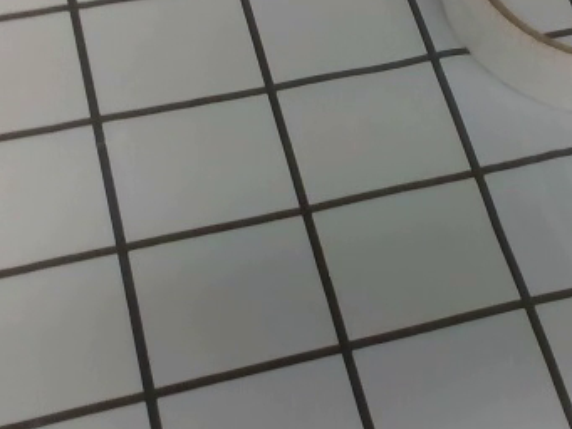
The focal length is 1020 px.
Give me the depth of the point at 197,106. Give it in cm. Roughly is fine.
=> 32 cm
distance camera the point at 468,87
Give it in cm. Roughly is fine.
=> 32 cm
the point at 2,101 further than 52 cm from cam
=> no
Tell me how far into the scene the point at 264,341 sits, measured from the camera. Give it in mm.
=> 276 mm
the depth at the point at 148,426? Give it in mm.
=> 264 mm
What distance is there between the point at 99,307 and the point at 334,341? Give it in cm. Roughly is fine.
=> 6 cm
